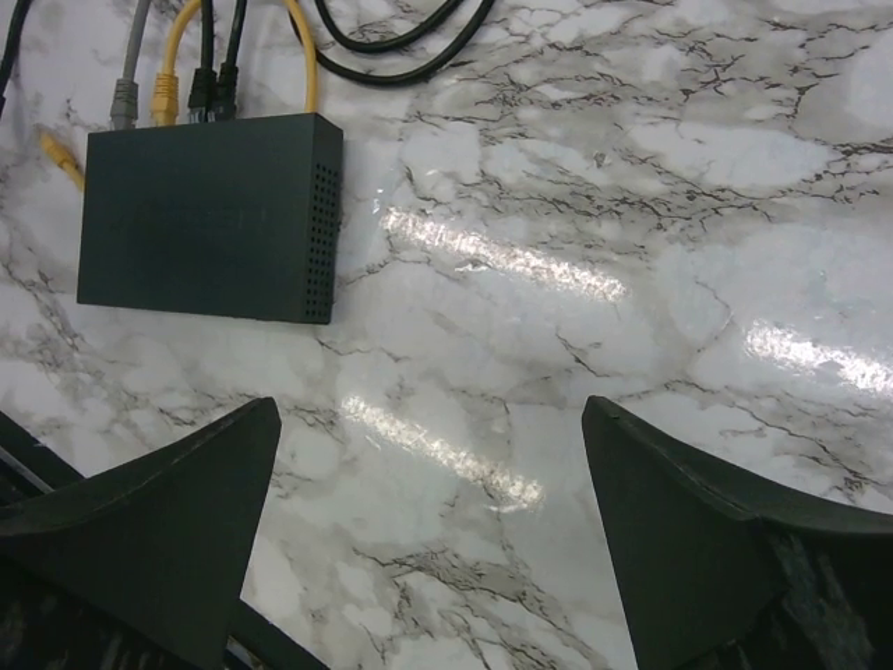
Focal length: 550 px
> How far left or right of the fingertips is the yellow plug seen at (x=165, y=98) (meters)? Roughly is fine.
Looks like 0.15 meters to the left.
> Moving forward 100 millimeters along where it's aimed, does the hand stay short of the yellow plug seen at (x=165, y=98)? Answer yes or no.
Yes.
